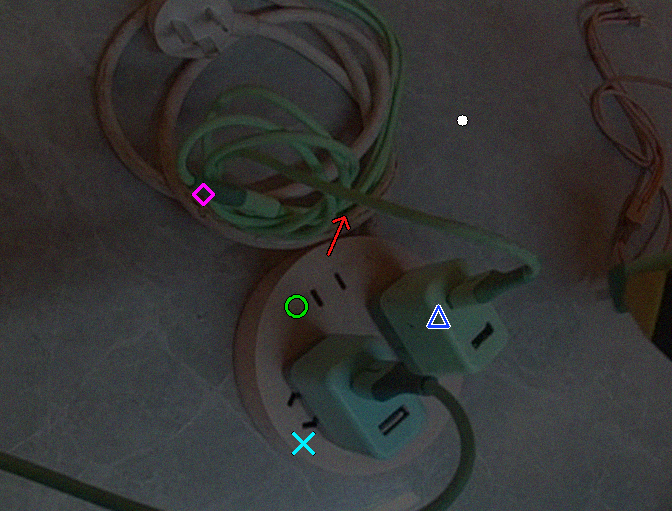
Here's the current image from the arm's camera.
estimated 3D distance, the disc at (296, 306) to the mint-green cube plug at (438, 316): 68mm
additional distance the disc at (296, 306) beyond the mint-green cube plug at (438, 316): 42mm
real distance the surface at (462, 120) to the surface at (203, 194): 160mm
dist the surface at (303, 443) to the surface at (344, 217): 103mm
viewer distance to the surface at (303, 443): 247mm
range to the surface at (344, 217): 278mm
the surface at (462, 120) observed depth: 326mm
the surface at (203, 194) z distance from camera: 241mm
